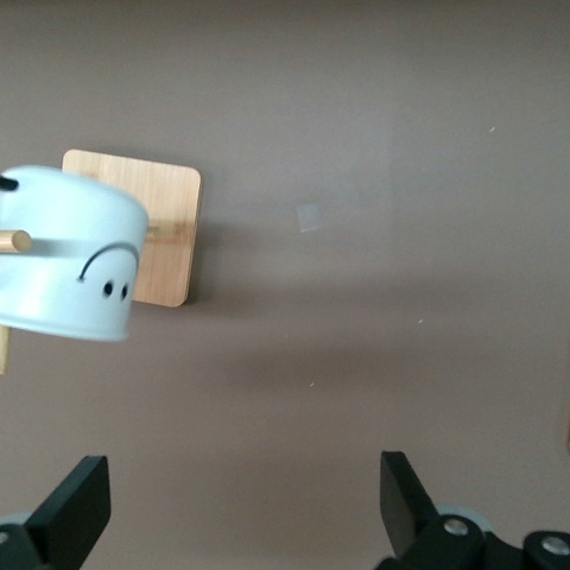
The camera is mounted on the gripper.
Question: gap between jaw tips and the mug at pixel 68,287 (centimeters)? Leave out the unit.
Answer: 14.9

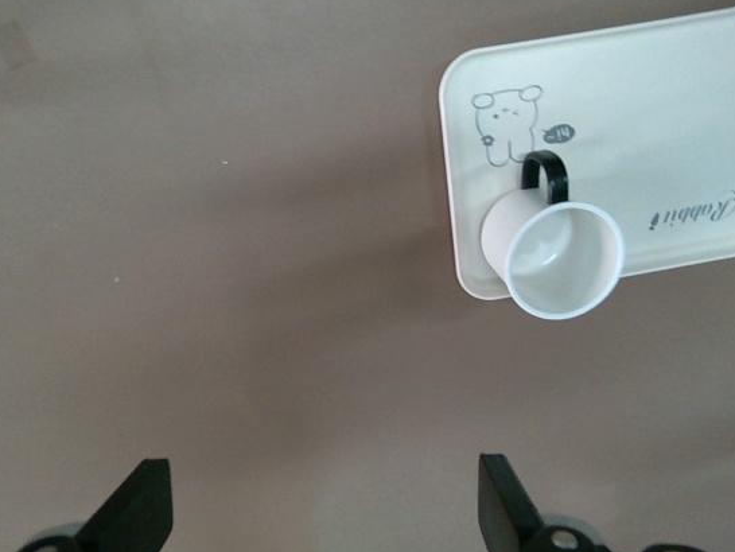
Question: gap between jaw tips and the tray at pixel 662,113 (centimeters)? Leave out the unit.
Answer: 44.5

